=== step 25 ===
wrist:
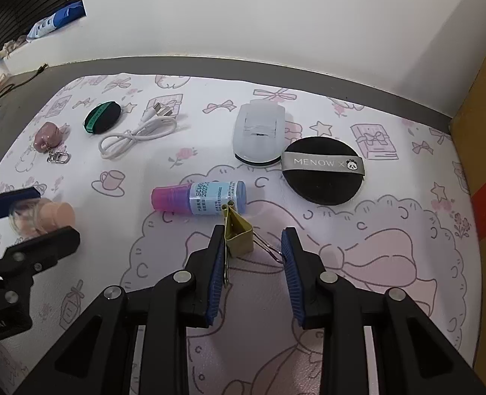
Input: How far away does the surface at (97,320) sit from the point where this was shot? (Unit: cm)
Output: 5.6 centimeters
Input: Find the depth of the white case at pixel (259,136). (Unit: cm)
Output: 15.9 centimeters
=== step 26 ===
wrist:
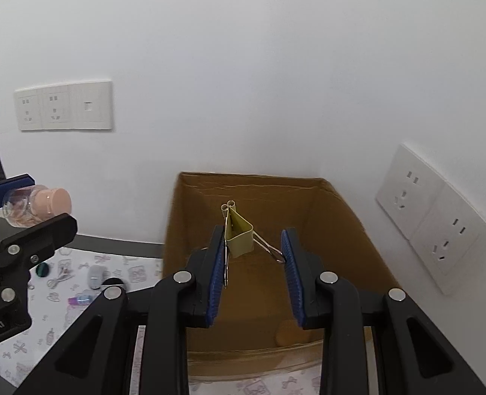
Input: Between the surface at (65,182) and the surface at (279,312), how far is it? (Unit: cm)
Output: 51.9 centimeters
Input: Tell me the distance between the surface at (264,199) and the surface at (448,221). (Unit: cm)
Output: 32.5 centimeters
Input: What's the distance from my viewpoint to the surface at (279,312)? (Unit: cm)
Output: 41.0 centimeters
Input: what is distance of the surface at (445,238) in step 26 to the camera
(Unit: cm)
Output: 16.5 centimeters
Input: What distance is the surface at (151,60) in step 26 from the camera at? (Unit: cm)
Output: 29.1 centimeters
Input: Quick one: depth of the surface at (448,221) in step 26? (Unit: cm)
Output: 16.3 centimeters
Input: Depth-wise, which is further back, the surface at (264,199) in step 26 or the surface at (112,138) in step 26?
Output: the surface at (264,199) in step 26
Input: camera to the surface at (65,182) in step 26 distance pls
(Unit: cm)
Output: 39.9 centimeters
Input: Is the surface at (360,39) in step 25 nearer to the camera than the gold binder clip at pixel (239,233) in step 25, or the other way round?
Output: the gold binder clip at pixel (239,233) in step 25
